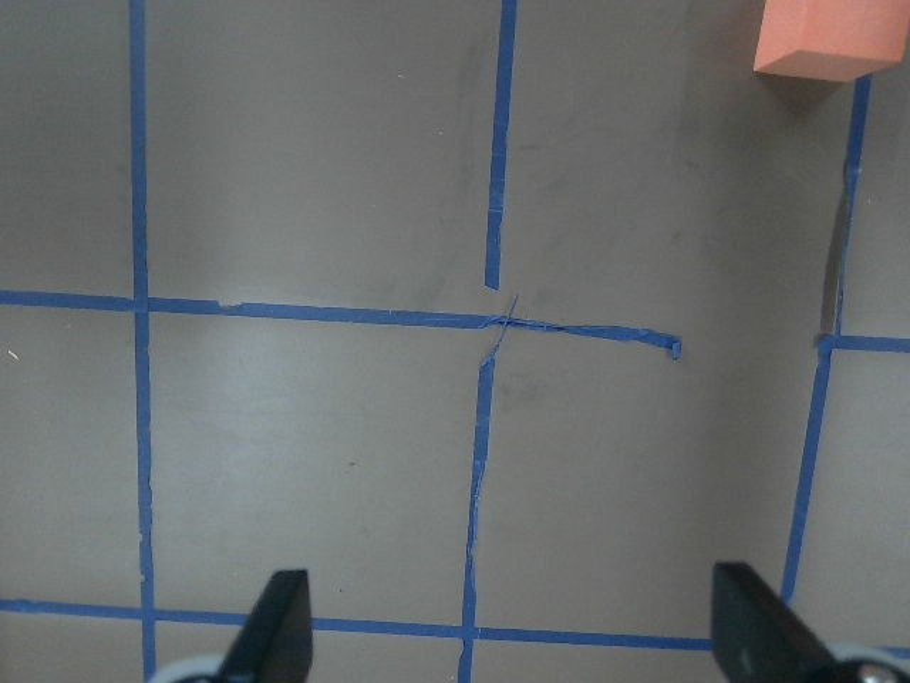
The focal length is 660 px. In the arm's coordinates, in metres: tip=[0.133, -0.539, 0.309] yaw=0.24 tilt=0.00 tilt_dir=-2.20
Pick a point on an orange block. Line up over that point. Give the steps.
Orange block: at (814, 39)
Where the gripper would land: (478, 379)
Offset right in the picture ≈ 0.193 m
Offset up in the picture ≈ 0.202 m
Picture right, in the arm's axes = (cos(yaw), sin(yaw)) = (cos(0.24), sin(0.24)) = (0.971, 0.238)
Picture up, in the arm's axes = (-sin(yaw), cos(yaw)) = (-0.238, 0.971)
Move = offset right * picture right + offset up * picture up = 0.193 * (0.971, 0.238) + 0.202 * (-0.238, 0.971) = (0.139, 0.242) m
New position = tip + move = (0.133, -0.539) + (0.139, 0.242) = (0.272, -0.297) m
Distance to move = sqrt(0.139^2 + 0.242^2) = 0.279 m
Already lined up (within 0.02 m)? 0.279 >= 0.02, so no
